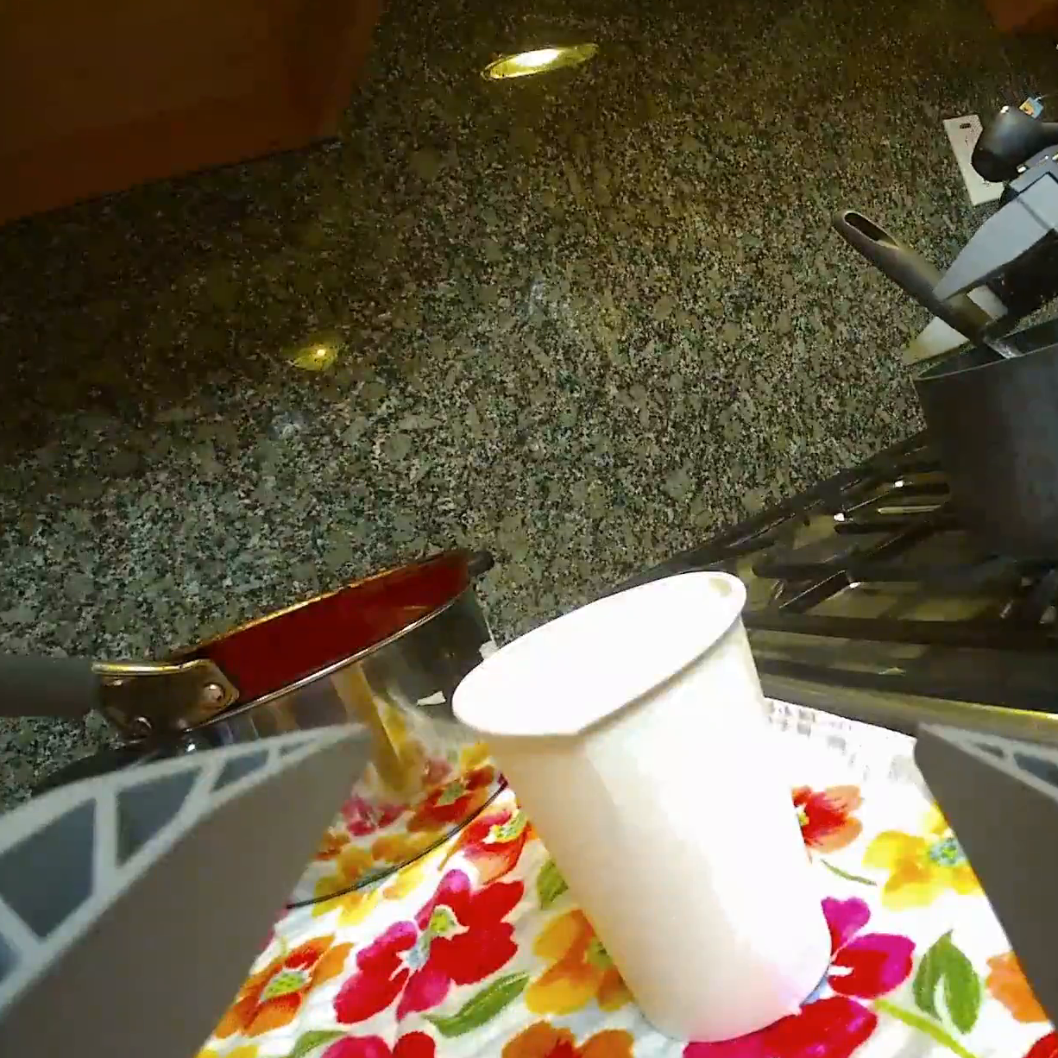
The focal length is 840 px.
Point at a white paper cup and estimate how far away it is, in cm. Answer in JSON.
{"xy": [620, 719], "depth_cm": 18.3}
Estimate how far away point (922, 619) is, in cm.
40.3
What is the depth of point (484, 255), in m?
0.716
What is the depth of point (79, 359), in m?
0.569
